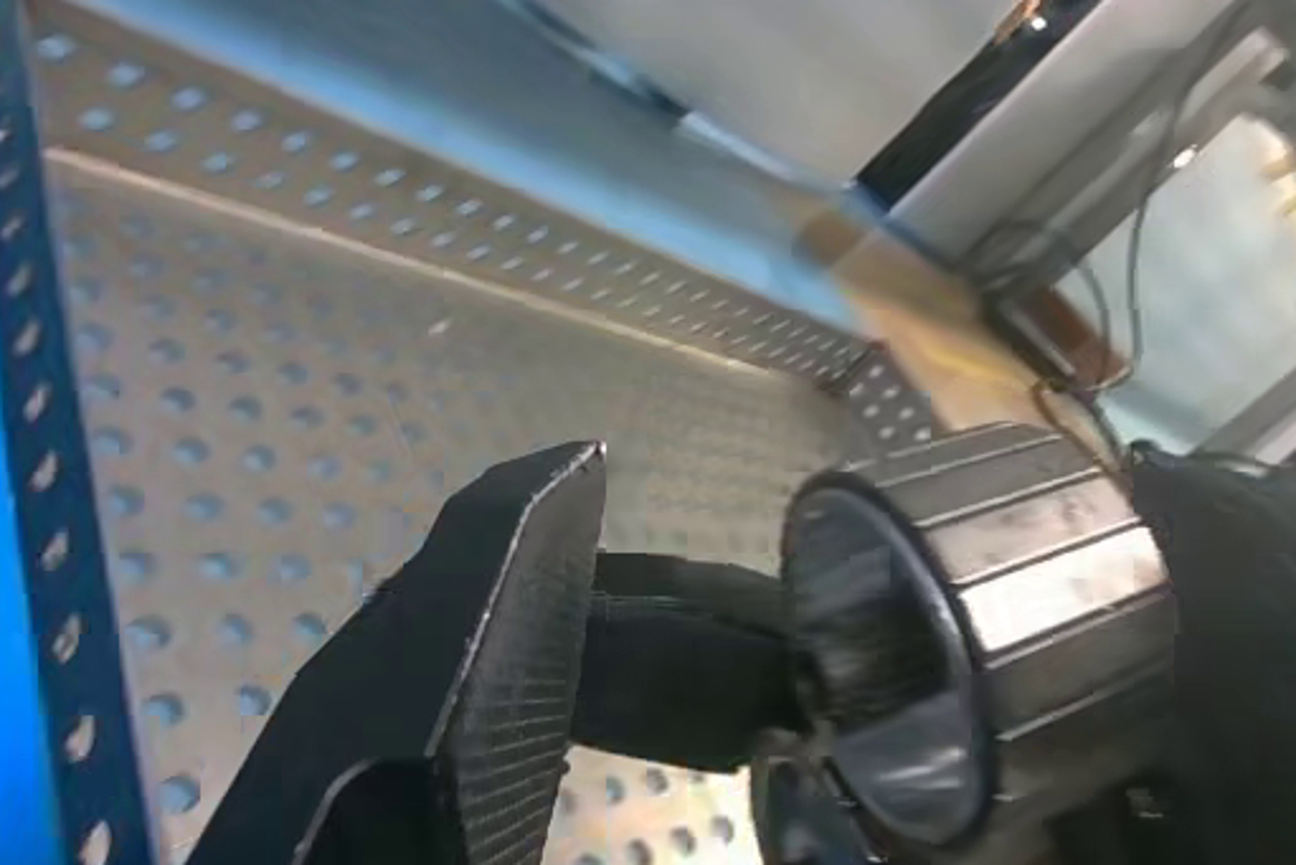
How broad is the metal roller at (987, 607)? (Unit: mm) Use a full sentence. The breadth of the metal roller at (987, 607) is about 39mm.
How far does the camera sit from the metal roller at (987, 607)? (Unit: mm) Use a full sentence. The camera sees the metal roller at (987, 607) at a depth of 85mm.
